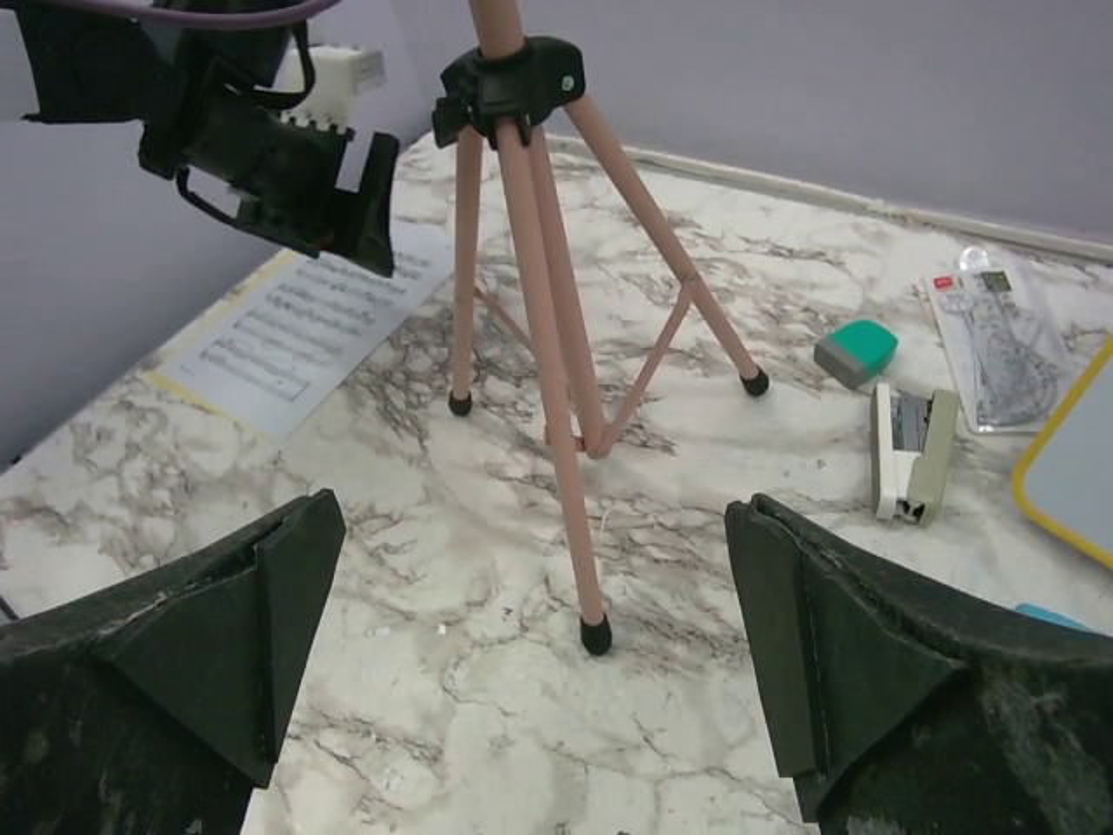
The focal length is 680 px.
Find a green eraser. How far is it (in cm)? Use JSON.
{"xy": [859, 348], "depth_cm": 52.0}
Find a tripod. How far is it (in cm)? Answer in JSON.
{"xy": [505, 86], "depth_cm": 28.2}
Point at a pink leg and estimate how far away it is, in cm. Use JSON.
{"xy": [470, 152], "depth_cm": 32.4}
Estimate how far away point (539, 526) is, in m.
0.499
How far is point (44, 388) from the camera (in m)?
0.691
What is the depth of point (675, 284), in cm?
63.4
